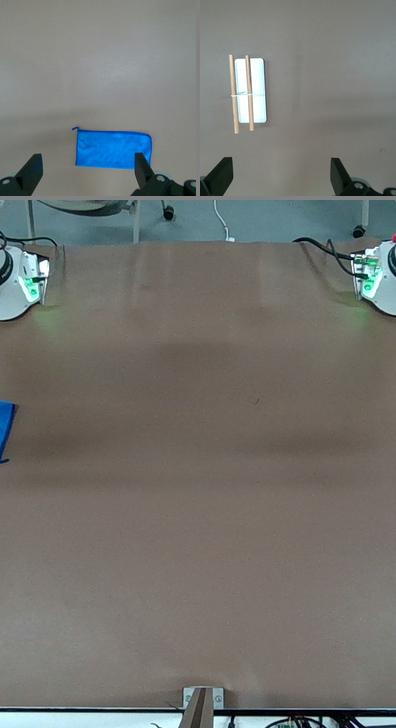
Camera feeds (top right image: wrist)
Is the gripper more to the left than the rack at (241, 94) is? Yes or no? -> No.
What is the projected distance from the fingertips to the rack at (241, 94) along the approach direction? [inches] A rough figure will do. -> 14
